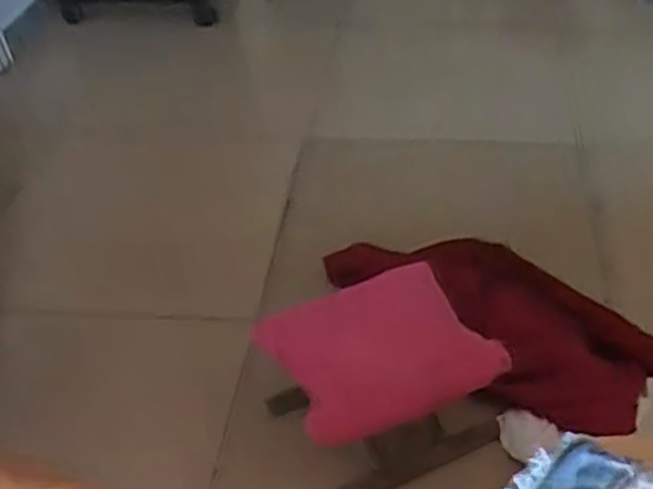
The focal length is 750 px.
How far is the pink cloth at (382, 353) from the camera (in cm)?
99.4
